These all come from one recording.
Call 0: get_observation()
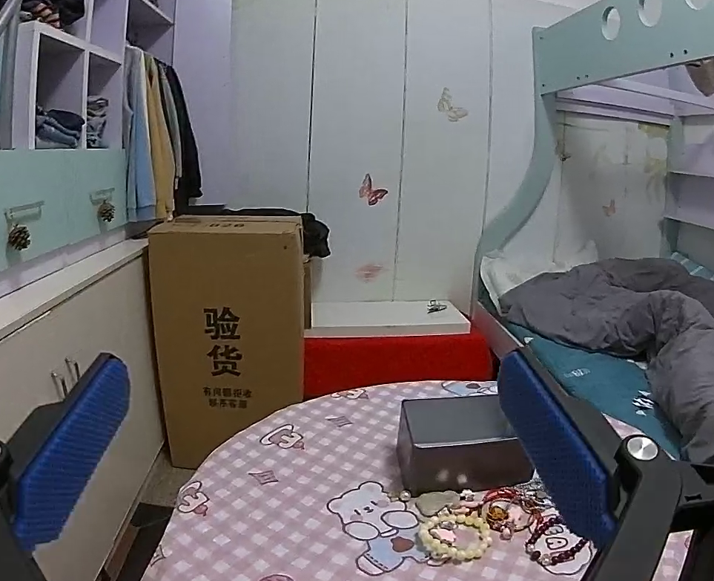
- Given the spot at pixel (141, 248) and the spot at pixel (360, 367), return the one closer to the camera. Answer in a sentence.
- That's the spot at pixel (141, 248).
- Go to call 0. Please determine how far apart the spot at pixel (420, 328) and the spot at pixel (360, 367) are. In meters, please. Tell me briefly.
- Around 0.28 m.
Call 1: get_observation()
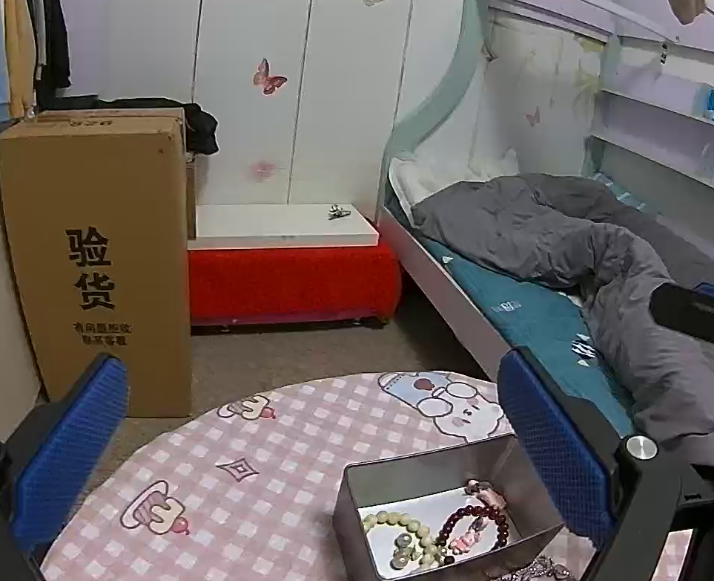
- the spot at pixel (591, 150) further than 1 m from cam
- Yep.
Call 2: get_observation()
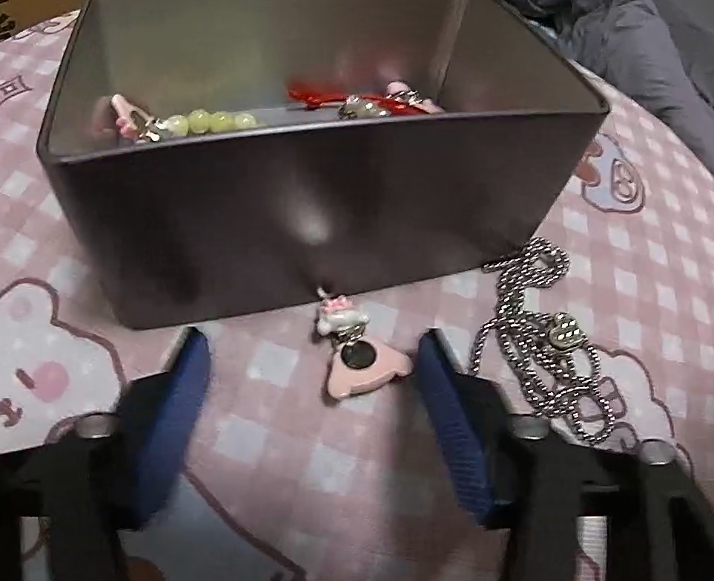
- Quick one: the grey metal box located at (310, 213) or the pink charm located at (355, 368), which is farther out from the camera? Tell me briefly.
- Farther: the pink charm
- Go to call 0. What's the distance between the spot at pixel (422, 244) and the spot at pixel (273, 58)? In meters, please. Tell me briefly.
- Roughly 1.03 m.
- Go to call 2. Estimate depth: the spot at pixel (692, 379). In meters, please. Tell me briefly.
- 0.15 m, roughly.
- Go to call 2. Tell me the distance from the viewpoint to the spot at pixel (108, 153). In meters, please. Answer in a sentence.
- It's roughly 0.07 m from the lens.
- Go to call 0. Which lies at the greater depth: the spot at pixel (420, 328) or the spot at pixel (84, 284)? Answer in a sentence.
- The more distant is the spot at pixel (420, 328).
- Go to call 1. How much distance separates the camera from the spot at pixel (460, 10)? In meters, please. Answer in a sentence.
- I'd estimate 1.56 m.
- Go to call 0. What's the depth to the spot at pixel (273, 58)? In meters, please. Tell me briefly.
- 1.72 m or so.
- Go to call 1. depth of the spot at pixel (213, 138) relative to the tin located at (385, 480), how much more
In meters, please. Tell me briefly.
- 1.09 m behind.
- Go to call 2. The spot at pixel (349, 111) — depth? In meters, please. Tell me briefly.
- Somewhere near 0.18 m.
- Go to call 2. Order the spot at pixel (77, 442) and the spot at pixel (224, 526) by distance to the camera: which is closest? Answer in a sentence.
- That would be the spot at pixel (77, 442).
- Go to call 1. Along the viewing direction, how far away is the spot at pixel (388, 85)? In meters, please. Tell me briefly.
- 1.65 m or so.
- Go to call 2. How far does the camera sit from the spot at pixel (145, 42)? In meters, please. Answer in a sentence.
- The camera is 0.13 m from the spot at pixel (145, 42).
